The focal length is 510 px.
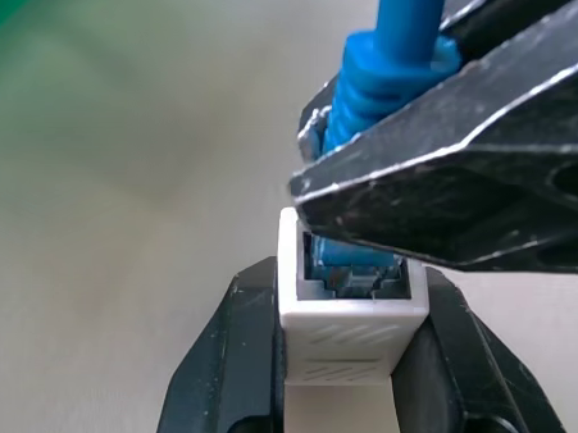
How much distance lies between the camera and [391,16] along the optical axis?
0.174ft

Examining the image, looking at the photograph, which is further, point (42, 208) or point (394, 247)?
point (42, 208)

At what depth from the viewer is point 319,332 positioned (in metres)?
0.073

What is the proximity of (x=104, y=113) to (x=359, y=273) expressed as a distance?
7.3 cm

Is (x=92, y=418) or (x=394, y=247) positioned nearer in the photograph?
(x=394, y=247)

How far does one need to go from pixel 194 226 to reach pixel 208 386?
4.9 centimetres

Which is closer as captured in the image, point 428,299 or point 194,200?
point 428,299

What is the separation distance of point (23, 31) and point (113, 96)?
0.084ft

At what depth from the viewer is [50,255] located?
99mm

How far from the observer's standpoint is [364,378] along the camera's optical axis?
3.37 inches

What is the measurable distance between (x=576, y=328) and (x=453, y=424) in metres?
0.071

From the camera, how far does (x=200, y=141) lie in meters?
0.116

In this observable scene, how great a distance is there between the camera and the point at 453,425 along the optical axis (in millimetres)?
59

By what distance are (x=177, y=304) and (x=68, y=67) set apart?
0.201 ft

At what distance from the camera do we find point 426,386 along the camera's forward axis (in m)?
0.068

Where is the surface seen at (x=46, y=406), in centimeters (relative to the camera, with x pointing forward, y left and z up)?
(8.8, 4.3, -3.4)

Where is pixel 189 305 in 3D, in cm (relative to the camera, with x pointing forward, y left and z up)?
(9.9, 2.0, -1.8)

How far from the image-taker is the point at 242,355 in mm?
65

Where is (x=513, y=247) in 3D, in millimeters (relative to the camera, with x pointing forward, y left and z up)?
(57, -25, -4)

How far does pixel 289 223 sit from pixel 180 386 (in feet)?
0.096

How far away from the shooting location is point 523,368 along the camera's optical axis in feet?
0.213
